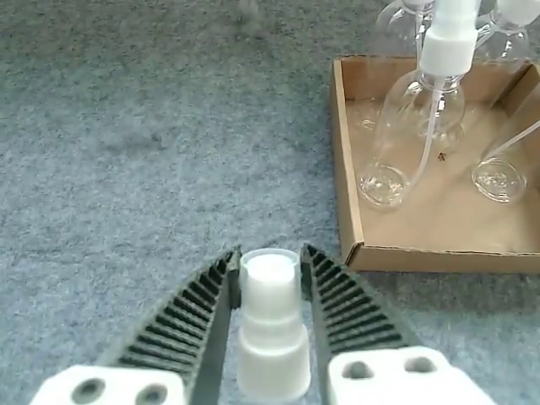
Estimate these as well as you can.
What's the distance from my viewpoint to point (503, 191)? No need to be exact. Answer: 27cm
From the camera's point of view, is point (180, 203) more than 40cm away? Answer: no
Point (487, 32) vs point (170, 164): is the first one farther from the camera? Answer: no
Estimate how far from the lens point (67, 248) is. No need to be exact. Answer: 25cm
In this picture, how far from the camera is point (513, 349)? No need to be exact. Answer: 22cm
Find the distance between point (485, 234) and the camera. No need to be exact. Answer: 25cm
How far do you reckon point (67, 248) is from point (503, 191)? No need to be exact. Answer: 30cm
